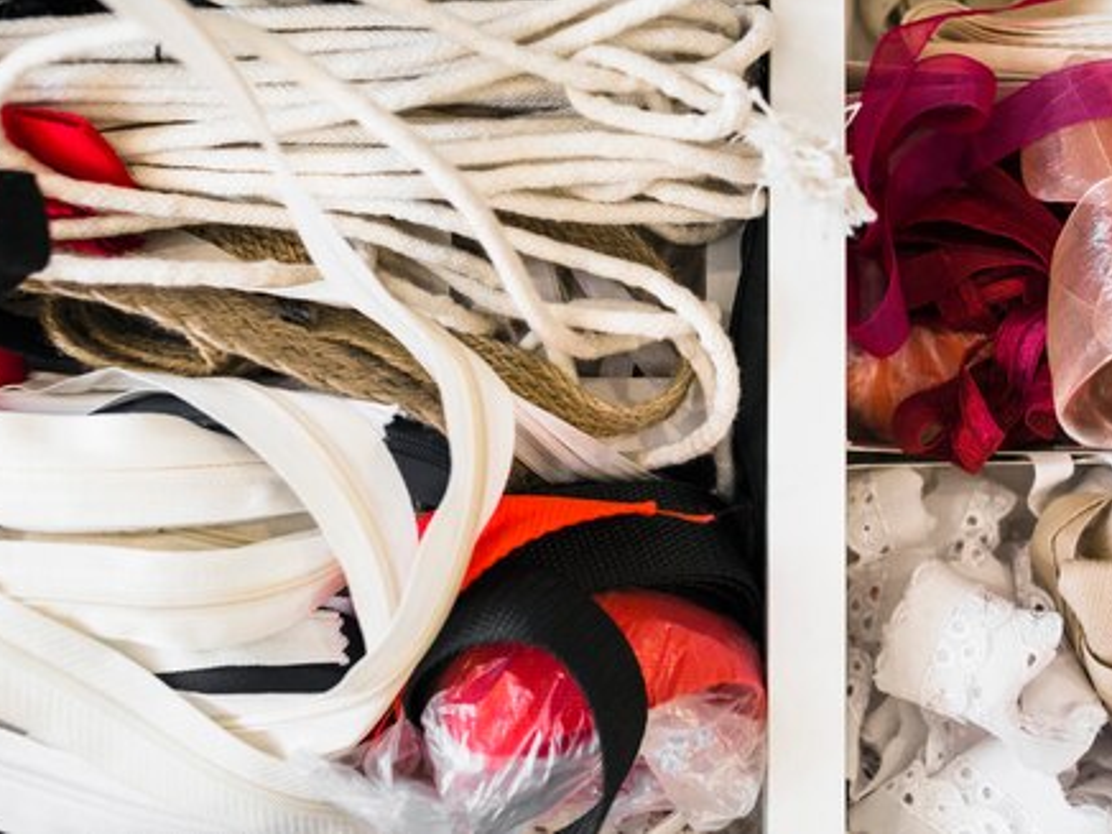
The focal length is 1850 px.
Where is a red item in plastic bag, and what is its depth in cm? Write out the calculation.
Position in the image: (552, 695)
Endpoints: (439, 717), (746, 636)
Size in the image = √((746 - 439)² + (717 - 636)²) = 318 px
True size ≈ 12.0 cm
Distance = focal length × true size / size in the image = 1850 × 12.0 / 318 = 69.8 cm
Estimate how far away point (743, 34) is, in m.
0.722
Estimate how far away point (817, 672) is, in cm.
71.8
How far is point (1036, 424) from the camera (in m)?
0.827
